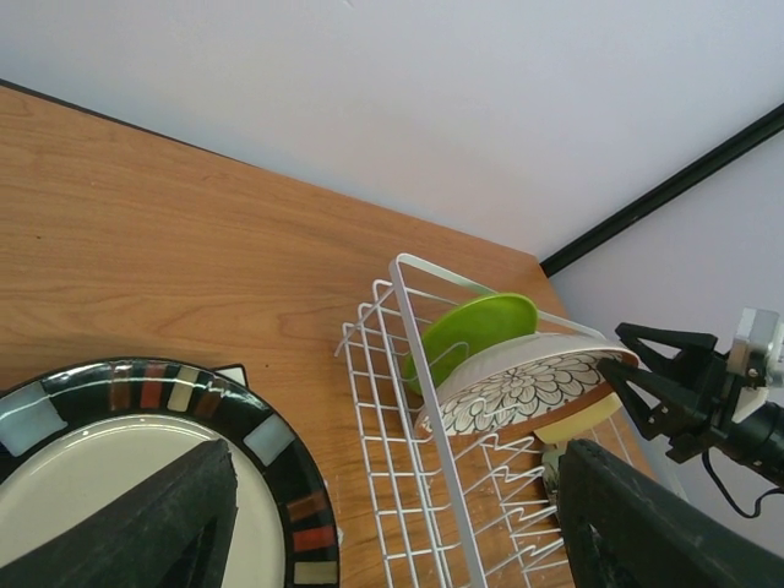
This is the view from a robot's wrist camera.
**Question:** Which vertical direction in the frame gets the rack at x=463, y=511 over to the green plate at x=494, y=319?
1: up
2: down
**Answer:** 1

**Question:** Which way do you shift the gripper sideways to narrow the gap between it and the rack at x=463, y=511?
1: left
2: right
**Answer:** 2

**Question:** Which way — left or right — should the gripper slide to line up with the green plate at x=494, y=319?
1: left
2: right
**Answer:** 2

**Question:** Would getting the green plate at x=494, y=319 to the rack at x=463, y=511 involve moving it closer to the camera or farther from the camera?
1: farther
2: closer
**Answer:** 2

